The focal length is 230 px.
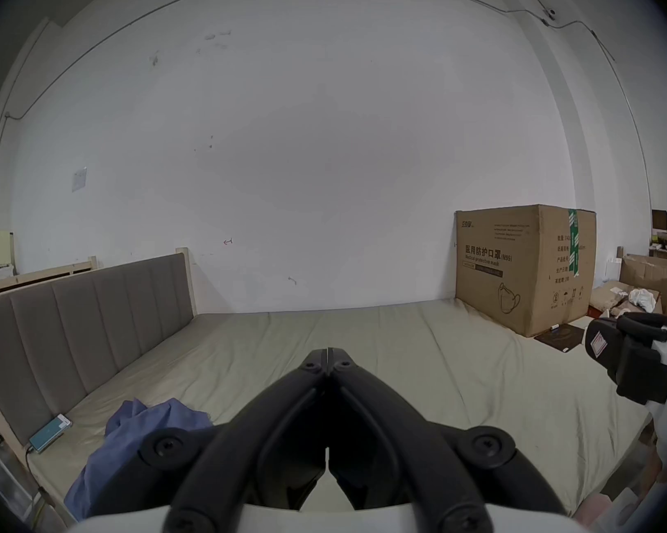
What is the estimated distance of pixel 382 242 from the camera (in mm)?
1194

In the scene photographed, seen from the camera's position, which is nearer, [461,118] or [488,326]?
[488,326]

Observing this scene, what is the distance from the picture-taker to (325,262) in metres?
1.190

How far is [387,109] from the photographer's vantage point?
1072 millimetres

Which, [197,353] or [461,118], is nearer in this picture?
[197,353]

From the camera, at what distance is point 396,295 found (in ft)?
4.066

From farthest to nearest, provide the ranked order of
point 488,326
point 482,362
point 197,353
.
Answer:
point 488,326 > point 197,353 > point 482,362

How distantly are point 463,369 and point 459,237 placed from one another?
83.2 centimetres

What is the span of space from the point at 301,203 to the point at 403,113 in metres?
0.777

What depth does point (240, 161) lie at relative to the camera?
107.7cm

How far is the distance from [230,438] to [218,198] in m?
1.266

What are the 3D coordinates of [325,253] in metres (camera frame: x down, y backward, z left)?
(-0.066, -1.183, 0.041)

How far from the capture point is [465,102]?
3.494 ft

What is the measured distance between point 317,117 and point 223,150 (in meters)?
0.539

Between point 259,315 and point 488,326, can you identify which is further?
point 259,315

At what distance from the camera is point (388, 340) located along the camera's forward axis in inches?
32.22

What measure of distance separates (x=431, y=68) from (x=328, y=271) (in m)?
1.428

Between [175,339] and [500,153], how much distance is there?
6.744ft

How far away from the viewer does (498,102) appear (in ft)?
3.468

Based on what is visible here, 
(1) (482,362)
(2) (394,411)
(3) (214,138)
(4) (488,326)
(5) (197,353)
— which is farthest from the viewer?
(3) (214,138)

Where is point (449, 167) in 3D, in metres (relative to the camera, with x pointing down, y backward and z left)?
(-0.556, -1.142, -0.663)

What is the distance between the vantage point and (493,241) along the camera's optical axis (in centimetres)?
89.0

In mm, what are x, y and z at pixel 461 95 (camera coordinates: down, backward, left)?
(-1063, -1055, -821)
